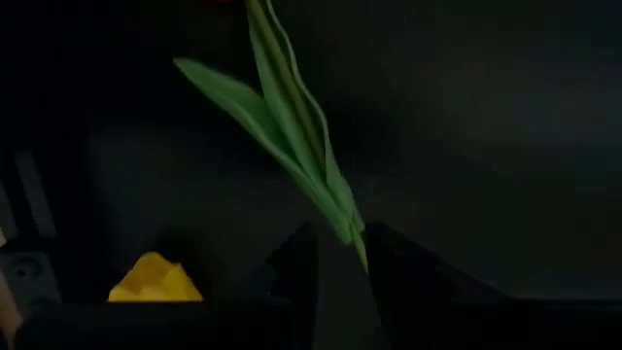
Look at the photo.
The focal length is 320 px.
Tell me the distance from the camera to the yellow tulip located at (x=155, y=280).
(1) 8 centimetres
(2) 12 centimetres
(2) 12 centimetres

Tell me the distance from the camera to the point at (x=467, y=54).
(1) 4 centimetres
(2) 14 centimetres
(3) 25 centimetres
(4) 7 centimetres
(2) 14 centimetres

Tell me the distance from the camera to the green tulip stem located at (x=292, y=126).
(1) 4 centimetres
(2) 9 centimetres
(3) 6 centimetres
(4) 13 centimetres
(4) 13 centimetres

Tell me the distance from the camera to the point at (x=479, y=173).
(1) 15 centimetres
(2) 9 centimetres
(1) 15 centimetres

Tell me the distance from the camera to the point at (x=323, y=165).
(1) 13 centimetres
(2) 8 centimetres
(1) 13 centimetres

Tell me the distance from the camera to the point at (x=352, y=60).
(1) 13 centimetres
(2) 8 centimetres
(1) 13 centimetres

